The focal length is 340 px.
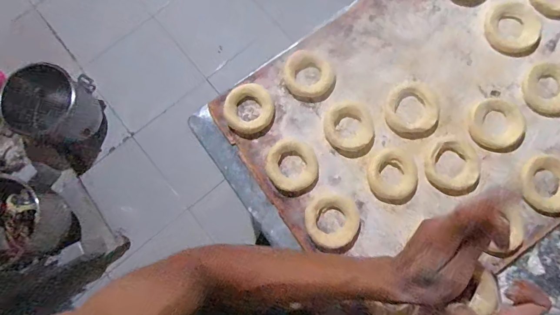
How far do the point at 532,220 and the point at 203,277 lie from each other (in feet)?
1.476

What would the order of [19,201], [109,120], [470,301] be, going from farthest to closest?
[109,120], [19,201], [470,301]

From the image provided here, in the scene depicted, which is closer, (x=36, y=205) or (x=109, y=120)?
(x=36, y=205)

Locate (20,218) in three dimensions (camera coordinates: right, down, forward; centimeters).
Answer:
(-78.9, 18.6, 104.7)

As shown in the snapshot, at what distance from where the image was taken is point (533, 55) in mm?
525

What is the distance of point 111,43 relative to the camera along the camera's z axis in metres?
1.594

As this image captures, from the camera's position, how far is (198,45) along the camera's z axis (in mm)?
1647

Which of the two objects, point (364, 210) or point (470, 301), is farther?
point (364, 210)

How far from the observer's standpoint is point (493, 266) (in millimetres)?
472

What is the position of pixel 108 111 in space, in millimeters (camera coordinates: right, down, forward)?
(-725, -196, 1460)

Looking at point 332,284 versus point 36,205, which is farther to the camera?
point 36,205

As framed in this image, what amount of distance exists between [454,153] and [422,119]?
0.221 feet

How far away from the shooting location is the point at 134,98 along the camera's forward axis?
1.573 meters

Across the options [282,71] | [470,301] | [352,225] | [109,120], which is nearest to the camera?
[470,301]

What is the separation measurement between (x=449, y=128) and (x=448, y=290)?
0.908 ft

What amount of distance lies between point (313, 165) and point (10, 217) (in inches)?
41.12

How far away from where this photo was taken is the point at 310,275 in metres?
0.360

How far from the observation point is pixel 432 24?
535mm

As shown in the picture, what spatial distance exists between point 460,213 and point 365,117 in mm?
241

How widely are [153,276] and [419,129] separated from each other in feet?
1.290

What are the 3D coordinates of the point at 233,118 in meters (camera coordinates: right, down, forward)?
(-0.068, -0.057, 0.509)

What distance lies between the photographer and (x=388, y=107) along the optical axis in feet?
1.653

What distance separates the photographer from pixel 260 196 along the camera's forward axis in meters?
0.501
